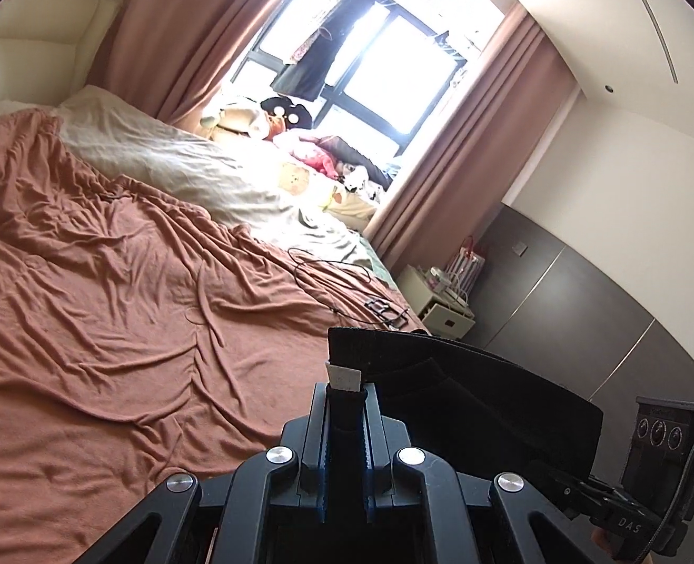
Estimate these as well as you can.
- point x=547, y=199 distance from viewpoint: 1.756 meters.
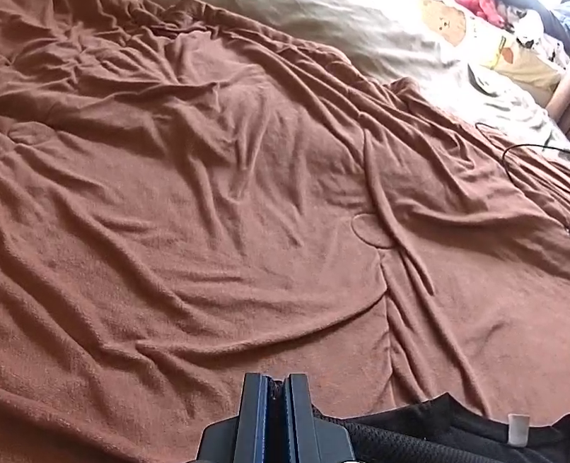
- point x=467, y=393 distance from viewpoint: 0.318 meters.
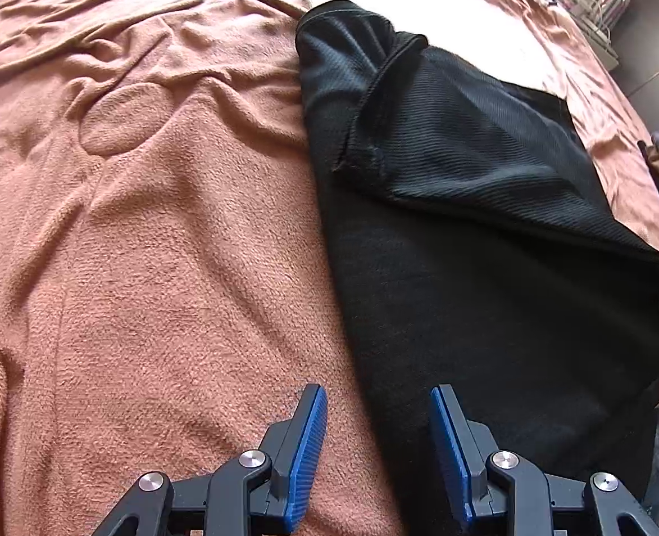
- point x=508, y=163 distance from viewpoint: 0.147 meters.
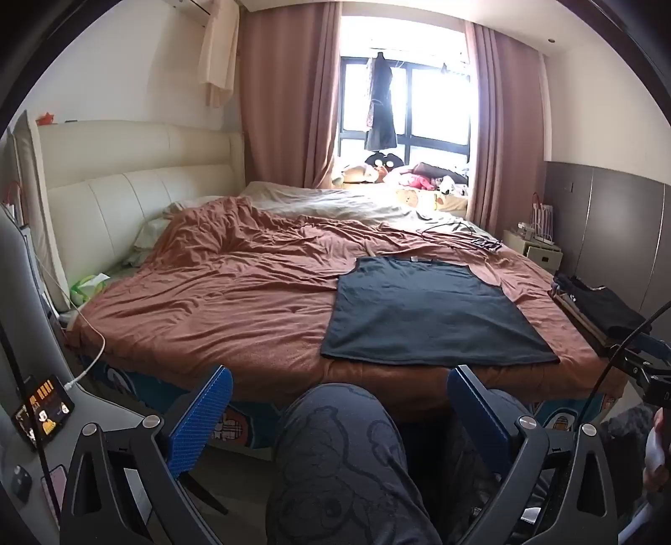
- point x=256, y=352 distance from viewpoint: 0.415 meters.
